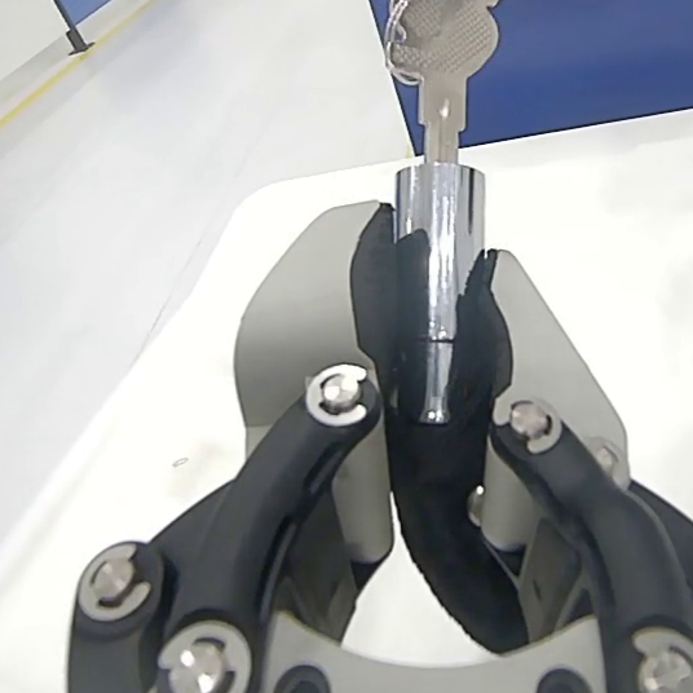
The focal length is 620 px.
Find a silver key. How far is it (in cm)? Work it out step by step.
Pixel: (441, 26)
Opposite edges: (384, 44), (472, 73)
Apparent size = √((472 - 384)² + (73 - 44)²) = 93 px
True size ≈ 2.2 cm
Distance = focal length · true size / apparent size = 620 · 2.2 / 93 = 14.7 cm
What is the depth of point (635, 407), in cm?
38.6
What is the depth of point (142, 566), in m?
0.072
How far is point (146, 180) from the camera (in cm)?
227.0
